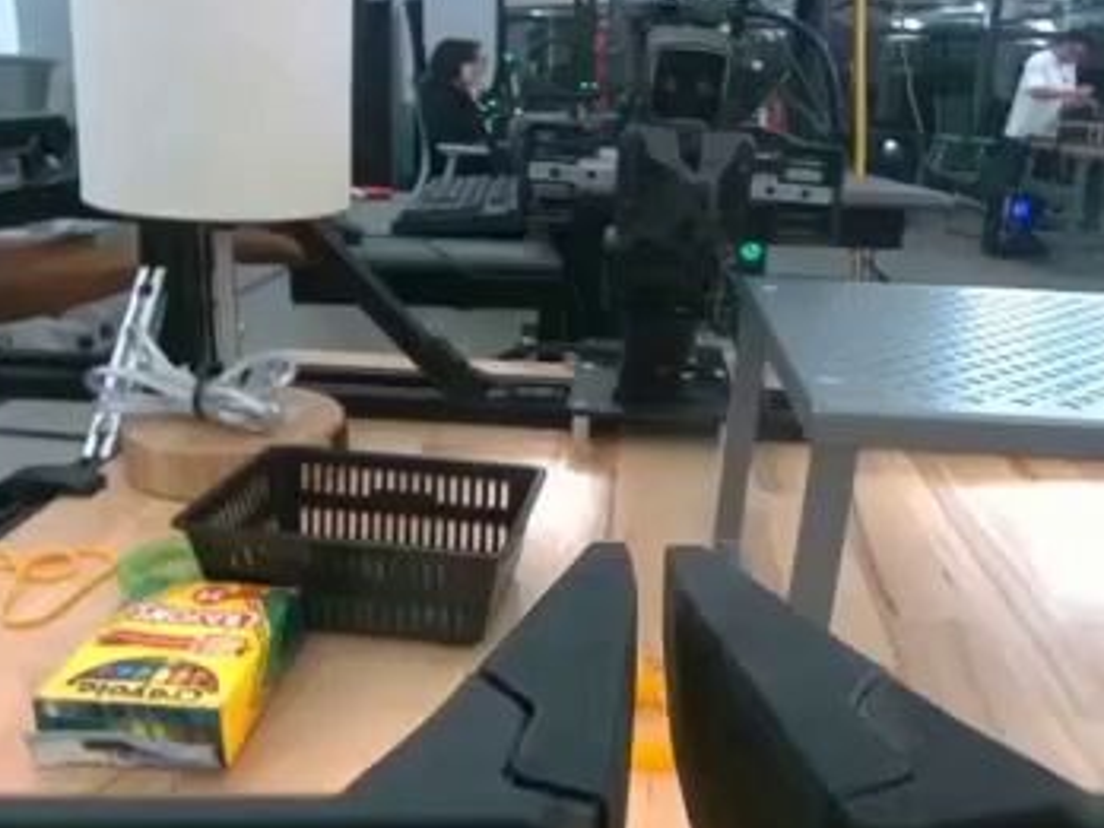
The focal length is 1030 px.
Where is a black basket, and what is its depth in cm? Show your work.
Position in the image: (401, 585)
Edge pixels: (175, 526), (513, 556)
Size in pixels = √((513 − 175)² + (556 − 526)²) = 339 px
True size ≈ 15.4 cm
Depth = focal length × true size ÷ size in pixels = 1030 × 15.4 ÷ 339 = 46.8 cm
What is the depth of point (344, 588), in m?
0.463
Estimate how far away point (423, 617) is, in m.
0.464
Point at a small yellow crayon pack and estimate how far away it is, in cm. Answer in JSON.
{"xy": [153, 699], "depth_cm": 37.5}
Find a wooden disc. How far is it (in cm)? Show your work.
Position in the image: (182, 452)
Edge pixels: (126, 465), (345, 425)
Size in pixels = √((345 − 126)² + (465 − 425)²) = 223 px
True size ≈ 13.2 cm
Depth = focal length × true size ÷ size in pixels = 1030 × 13.2 ÷ 223 = 61.0 cm
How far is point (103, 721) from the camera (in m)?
0.374
